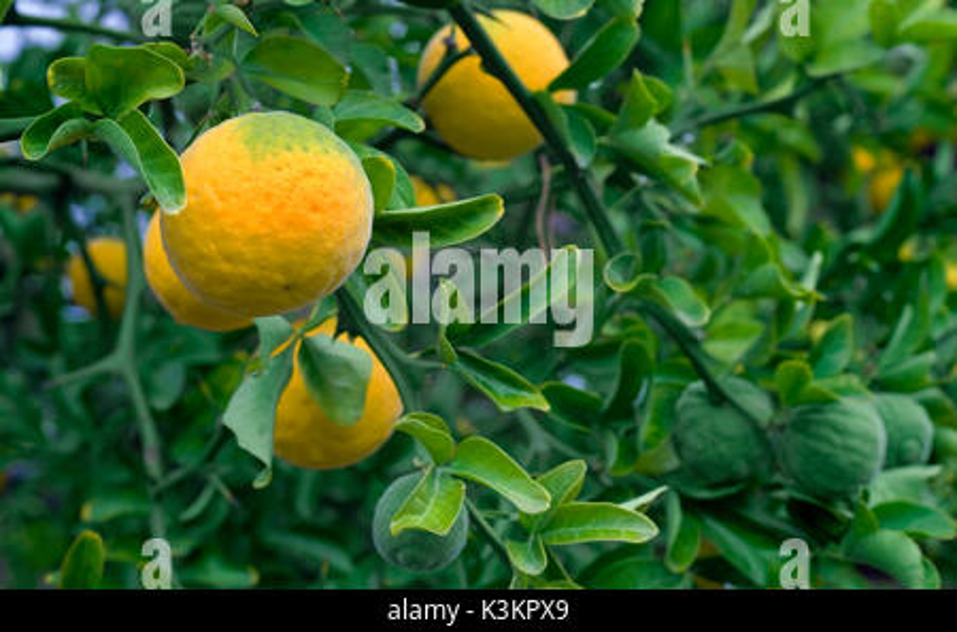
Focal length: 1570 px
Quick check: width of the unripe green fruit at 719,437? 3.2 centimeters
Quick check: width of the large yellow orange at 269,215? 4.5 centimeters
How far off is the unripe green fruit at 719,437 from whoever took this picture? 45.8 centimeters
